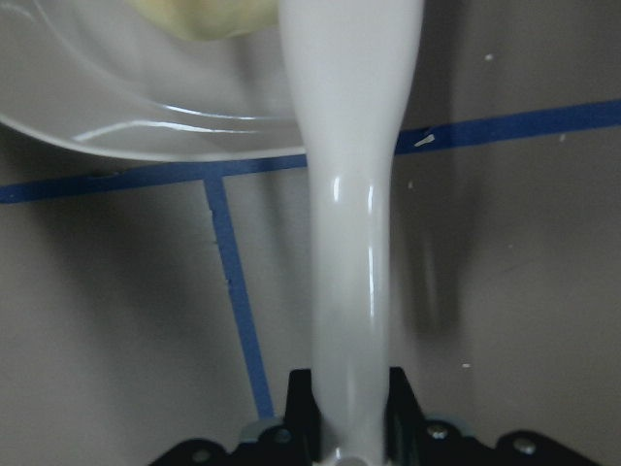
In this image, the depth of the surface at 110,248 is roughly 9.3 in.
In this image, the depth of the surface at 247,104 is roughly 7.4 in.
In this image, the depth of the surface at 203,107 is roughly 7.5 in.
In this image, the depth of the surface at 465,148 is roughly 7.3 in.
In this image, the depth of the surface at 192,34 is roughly 7.0 in.
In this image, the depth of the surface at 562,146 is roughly 7.0 in.
